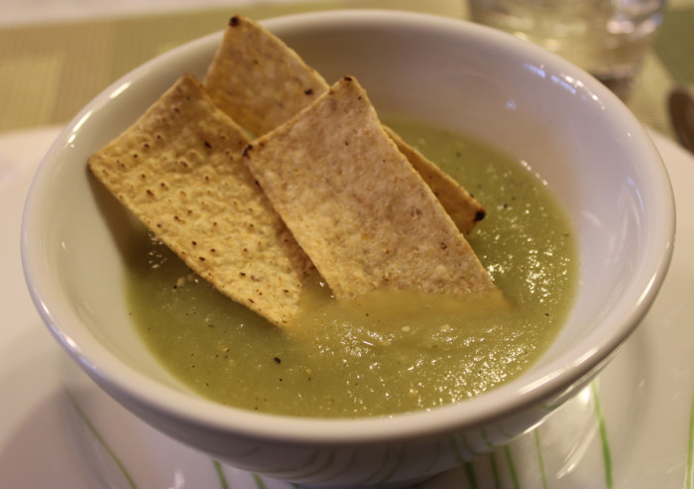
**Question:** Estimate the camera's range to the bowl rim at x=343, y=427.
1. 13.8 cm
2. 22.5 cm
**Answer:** 2

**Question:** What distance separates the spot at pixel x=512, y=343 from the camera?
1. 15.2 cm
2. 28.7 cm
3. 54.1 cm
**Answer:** 2

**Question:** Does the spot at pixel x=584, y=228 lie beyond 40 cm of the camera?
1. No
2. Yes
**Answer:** 1

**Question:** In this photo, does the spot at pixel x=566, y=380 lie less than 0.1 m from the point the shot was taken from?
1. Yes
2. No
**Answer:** 2

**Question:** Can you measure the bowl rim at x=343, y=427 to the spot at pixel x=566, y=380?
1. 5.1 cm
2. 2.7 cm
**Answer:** 1

